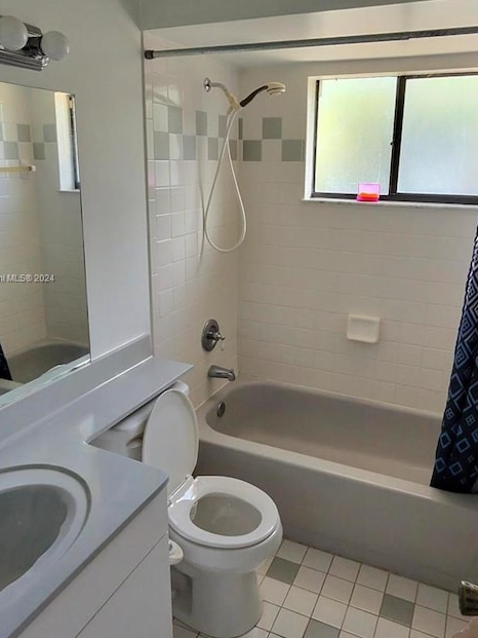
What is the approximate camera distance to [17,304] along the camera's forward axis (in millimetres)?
1546

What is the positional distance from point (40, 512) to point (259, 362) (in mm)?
1875

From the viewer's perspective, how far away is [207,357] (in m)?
2.71

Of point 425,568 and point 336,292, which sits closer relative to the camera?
point 425,568

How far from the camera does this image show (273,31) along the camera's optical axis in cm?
178

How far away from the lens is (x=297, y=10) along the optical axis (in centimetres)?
155

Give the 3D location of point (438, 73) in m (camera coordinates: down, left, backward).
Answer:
(-1.23, -1.00, -2.33)

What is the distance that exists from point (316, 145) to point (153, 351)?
4.94ft

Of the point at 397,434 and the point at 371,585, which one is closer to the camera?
the point at 371,585

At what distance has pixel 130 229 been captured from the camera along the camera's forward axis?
76.5 inches

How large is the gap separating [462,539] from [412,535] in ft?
0.62

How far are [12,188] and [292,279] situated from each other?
172 cm

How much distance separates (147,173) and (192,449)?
1166 mm

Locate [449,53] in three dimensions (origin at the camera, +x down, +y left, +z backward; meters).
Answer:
(-1.26, -1.01, -2.22)

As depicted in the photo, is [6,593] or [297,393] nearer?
[6,593]

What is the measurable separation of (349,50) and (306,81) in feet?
1.38

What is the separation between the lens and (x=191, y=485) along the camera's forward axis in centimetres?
205

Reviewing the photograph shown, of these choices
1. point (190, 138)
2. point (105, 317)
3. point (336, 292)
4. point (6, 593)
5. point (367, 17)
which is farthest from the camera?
point (336, 292)

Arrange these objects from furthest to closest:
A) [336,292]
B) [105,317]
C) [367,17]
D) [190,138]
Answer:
1. [336,292]
2. [190,138]
3. [105,317]
4. [367,17]

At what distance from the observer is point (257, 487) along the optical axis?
2291 millimetres

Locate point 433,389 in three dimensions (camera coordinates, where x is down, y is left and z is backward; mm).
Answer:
(377, -1052, -2658)

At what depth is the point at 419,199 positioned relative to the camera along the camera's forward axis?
2.54 metres

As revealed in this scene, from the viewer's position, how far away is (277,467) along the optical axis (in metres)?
2.28
